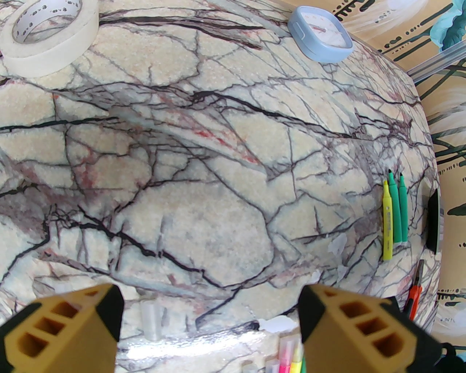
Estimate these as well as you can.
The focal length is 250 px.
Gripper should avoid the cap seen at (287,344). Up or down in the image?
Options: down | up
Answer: up
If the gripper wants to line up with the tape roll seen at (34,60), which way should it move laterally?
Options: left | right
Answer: left
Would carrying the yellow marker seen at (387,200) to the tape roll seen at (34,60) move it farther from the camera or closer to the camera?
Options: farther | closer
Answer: closer
